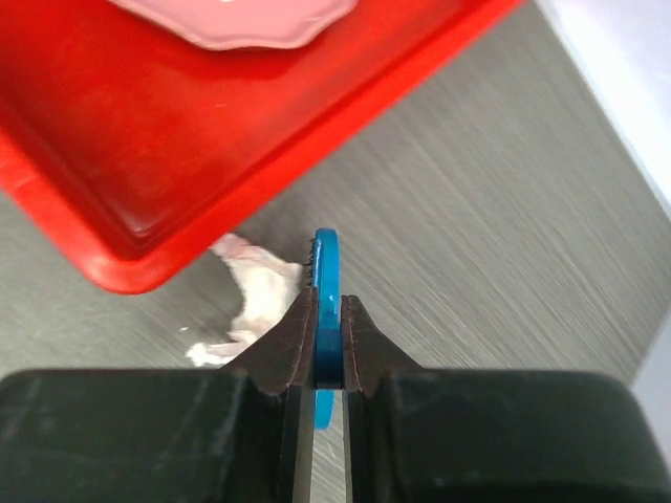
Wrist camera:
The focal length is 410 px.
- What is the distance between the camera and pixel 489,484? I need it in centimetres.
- 2.9 centimetres.
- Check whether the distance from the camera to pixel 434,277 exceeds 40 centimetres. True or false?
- False.
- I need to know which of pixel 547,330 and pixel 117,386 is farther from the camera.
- Pixel 547,330.
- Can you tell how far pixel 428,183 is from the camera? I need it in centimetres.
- 31.6 centimetres.
